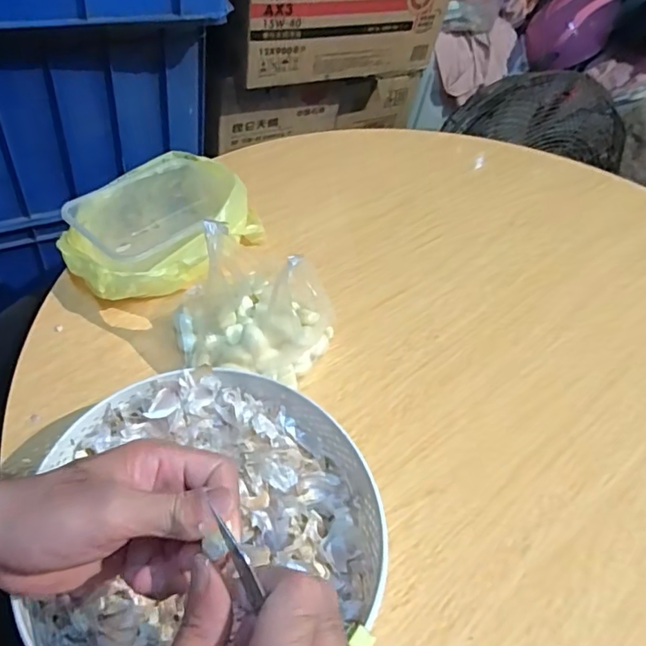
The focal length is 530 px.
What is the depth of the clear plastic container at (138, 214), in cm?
58.4
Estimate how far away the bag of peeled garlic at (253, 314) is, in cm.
47.4
